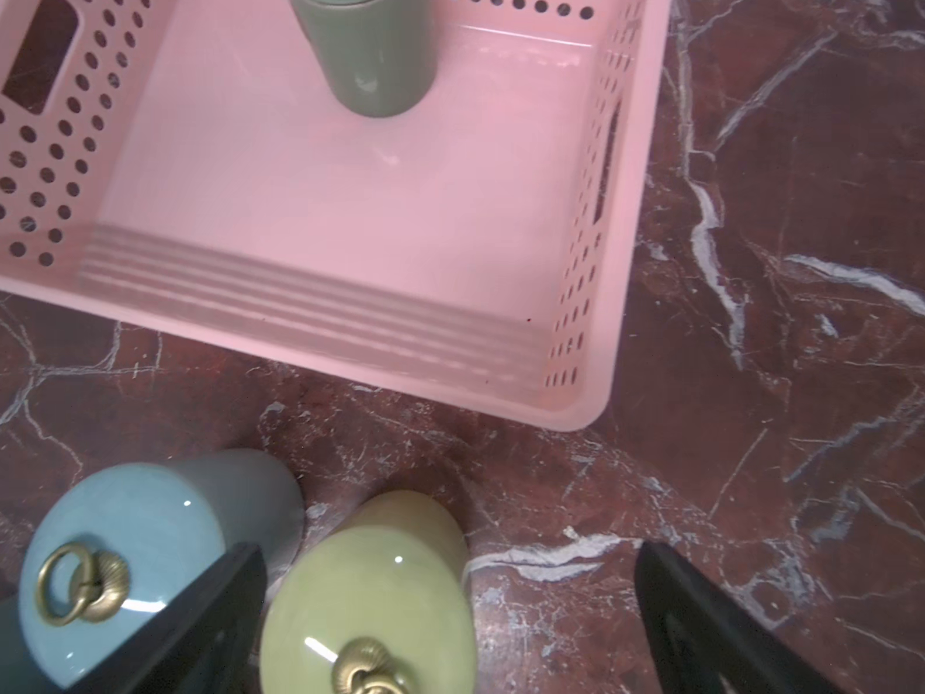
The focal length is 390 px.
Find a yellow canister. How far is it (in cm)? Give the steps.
Pixel: (370, 599)
Edge pixels: (278, 591), (467, 591)
Span in the image = 467 - 278 = 189 px
Actual span: about 7.1 cm
Distance = focal length * actual span / span in the image = 390 * 7.1 / 189 = 14.7 cm
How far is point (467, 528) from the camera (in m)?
0.231
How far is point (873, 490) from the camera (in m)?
0.224
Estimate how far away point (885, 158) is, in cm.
25.5
